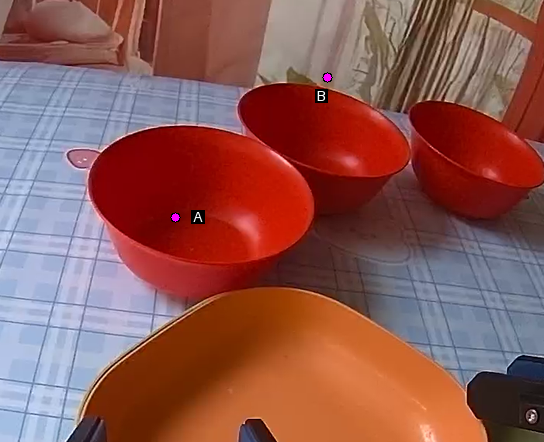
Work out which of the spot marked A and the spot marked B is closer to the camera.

spot marked A

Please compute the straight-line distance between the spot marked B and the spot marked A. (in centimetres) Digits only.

32.9

